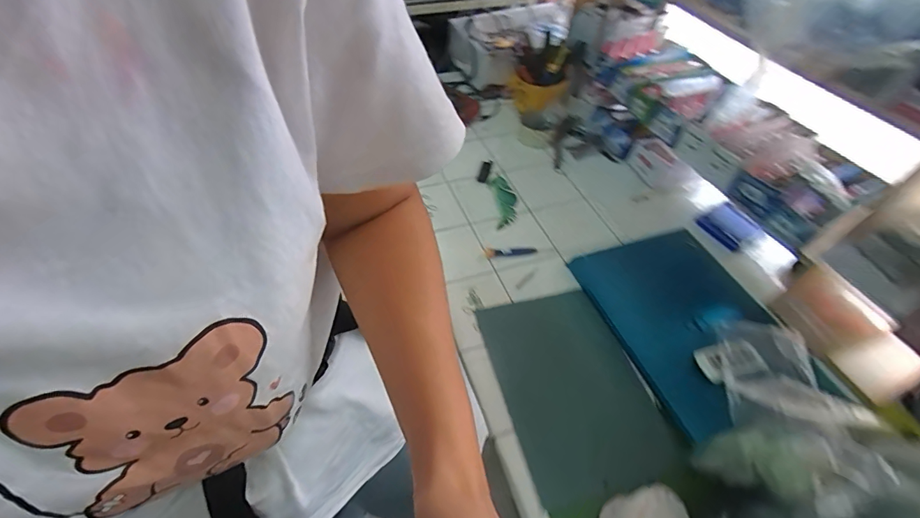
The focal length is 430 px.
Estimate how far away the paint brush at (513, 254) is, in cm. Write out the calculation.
Edges: (484, 254), (537, 252)
Actual size parallel to the image plane ≈ 8.8 cm
Size in pixels = √((537 - 484)² + (254 - 252)²) = 53 px
Distance = focal length · actual size / size in pixels = 430 · 8.8 / 53 = 71.4 cm
